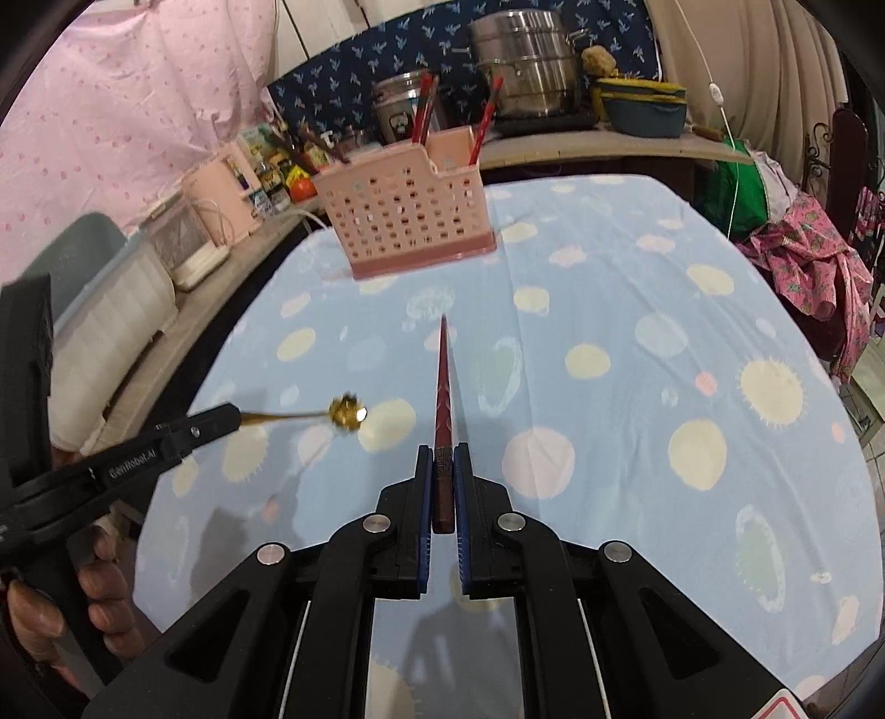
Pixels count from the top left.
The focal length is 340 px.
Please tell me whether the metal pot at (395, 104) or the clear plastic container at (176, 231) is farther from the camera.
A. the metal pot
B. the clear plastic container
A
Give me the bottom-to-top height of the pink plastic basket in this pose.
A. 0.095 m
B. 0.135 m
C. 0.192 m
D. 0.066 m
B
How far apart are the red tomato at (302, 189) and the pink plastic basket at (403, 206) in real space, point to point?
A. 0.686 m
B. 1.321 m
A
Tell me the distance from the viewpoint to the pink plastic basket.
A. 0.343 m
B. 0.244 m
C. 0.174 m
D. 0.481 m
A
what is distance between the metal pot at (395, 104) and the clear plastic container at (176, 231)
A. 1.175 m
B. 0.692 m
B
